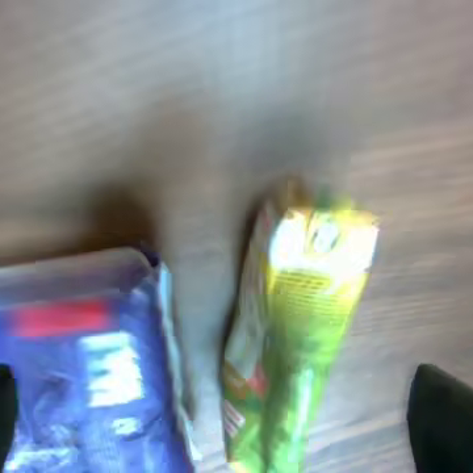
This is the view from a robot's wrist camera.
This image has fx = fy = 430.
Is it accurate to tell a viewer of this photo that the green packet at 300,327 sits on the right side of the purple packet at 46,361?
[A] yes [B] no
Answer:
[A]
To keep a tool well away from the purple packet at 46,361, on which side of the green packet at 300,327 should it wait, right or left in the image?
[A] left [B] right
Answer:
[B]
